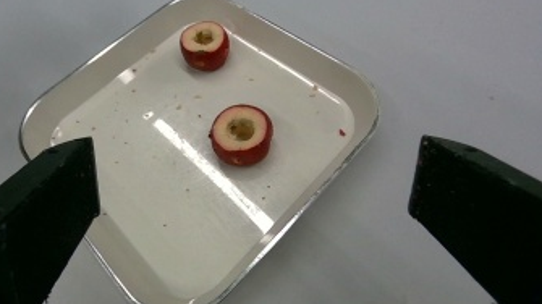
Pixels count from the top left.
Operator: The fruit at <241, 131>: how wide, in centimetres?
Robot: 2.8
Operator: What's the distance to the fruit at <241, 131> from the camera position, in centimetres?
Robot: 17.1
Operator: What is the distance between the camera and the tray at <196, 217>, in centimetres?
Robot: 16.7
